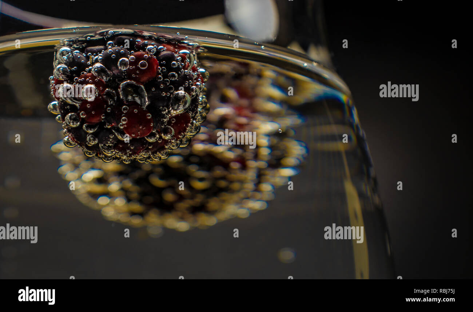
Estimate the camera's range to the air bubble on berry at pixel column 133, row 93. 7.6 centimetres
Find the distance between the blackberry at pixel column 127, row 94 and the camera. 7.6 centimetres
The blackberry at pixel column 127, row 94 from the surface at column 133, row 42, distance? 0.8 centimetres
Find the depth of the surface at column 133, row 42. 7.9 centimetres
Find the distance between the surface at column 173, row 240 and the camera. 8.5 centimetres
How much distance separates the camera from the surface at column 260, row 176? 9.4 centimetres
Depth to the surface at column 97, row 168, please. 9.0 centimetres
